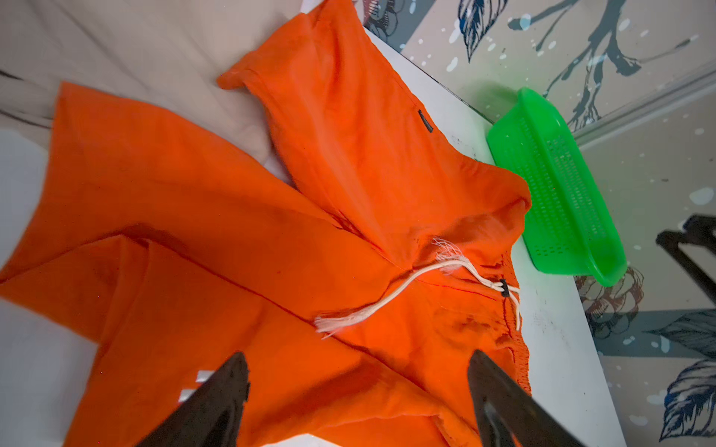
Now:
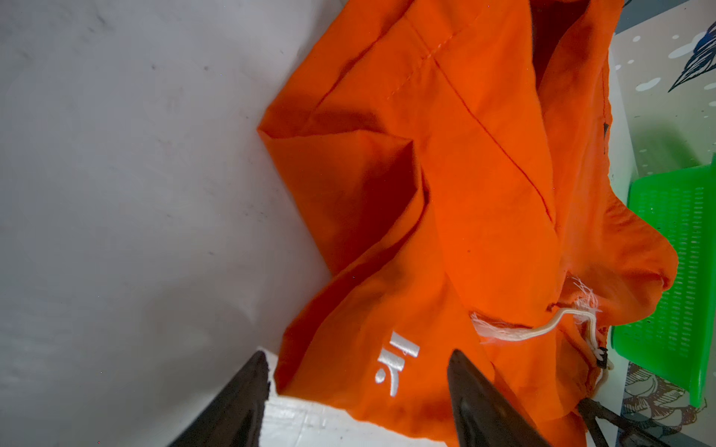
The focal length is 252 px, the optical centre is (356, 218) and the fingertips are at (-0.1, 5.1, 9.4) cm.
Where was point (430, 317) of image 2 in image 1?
[246, 342]
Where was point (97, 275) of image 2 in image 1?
out of view
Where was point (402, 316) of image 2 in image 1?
[212, 354]
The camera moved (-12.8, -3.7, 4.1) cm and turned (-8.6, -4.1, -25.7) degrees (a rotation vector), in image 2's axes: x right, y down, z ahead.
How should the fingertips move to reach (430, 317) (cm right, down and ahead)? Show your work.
Match in image 1: (246, 342)
Lens distortion: small
Corrected for the turn = (246, 342) rotated by (8.6, 4.1, 25.7) degrees = (239, 246)
Disparity in x = 239 - 430 = -191 px
Pixels from centre = 239 - 356 = -117 px
Depth = (focal length * move right - pixels from centre * move ahead) / disparity = (252 * (-12.8) - (-117) * 4.1) / (-191) = (-3225.6 - (-479.7)) / (-191) = -2745.9 / (-191) = 14.4 cm
Right of the camera: about 4.2 cm
Down from the camera: about 5.3 cm
From the fingertips = (right, down, depth) - fingertips = (4.2, 5.3, 14.4) - (-0.1, 5.1, 9.4) = (4.3, 0.2, 5.0) cm
Between the fingers? no
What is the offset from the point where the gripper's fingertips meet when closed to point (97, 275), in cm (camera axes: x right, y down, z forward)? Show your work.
Match in image 1: out of view, so can't triangulate
Depth by eye: about 7.4 cm
Right of the camera = (x - centre x) * depth / focal length = (97 - 356) * 7.4 / 252 = -7.6 cm
Down from the camera = (y - centre y) * depth / focal length = (275 - 218) * 7.4 / 252 = 1.7 cm
From the fingertips = (right, down, depth) - fingertips = (-7.6, 1.7, 7.4) - (-0.1, 5.1, 9.4) = (-7.5, -3.4, -2.0) cm
Between the fingers? no
